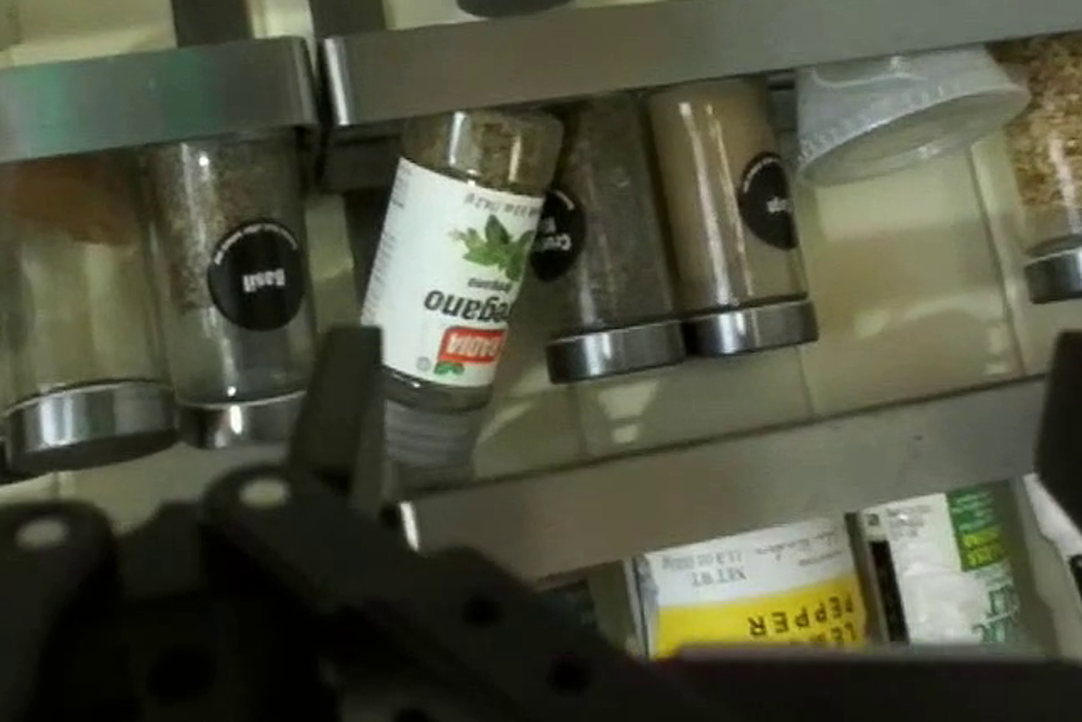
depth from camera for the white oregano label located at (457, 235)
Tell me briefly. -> Around 34.0 cm.
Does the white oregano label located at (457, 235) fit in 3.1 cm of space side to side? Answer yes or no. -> No
